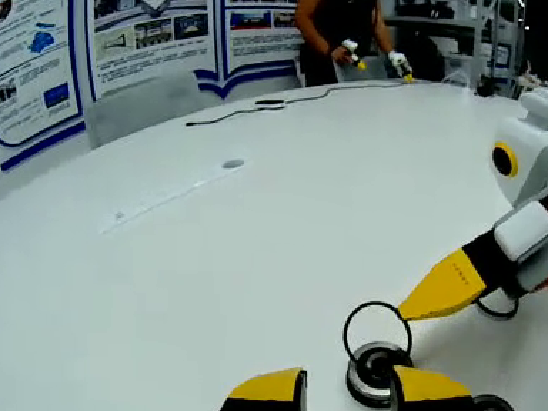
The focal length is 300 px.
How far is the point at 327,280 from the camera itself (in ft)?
0.846

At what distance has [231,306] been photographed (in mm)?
247

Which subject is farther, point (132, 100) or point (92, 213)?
point (132, 100)

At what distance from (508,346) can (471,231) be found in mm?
157

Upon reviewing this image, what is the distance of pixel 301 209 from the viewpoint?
0.369 metres

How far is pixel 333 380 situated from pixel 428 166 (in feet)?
1.278

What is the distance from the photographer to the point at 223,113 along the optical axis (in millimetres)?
926

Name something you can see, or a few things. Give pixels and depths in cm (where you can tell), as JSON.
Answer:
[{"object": "person", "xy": [343, 0]}, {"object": "wheel", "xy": [374, 373], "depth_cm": 15.4}]

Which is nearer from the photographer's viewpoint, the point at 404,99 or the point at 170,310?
the point at 170,310

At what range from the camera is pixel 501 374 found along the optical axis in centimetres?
14.1

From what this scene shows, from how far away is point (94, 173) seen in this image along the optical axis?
2.044 ft

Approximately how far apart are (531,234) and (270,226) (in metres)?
0.271

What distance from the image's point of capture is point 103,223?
16.08 inches

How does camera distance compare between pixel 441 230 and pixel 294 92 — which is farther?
pixel 294 92

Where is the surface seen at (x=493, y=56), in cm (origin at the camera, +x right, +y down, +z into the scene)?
(194.2, -149.7, 204.6)

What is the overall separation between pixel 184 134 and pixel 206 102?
1.575m

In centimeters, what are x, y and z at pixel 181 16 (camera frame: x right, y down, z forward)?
(-71.7, -130.4, 175.4)

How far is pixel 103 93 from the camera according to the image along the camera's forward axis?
5.488ft
